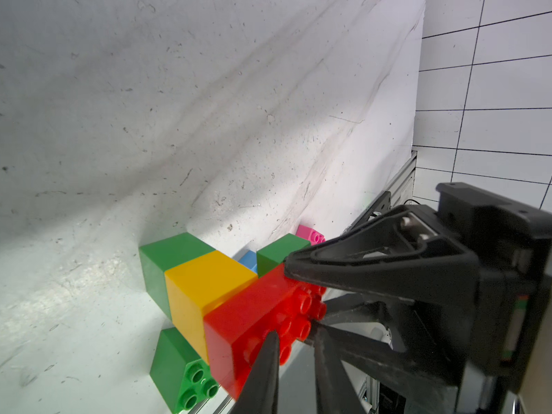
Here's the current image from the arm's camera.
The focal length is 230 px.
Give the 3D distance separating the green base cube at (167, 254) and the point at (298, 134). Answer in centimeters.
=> 16.3 centimetres
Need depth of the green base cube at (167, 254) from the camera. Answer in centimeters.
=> 14.4 centimetres
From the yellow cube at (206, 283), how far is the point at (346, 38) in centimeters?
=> 29.0 centimetres
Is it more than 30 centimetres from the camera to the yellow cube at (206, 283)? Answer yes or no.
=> No
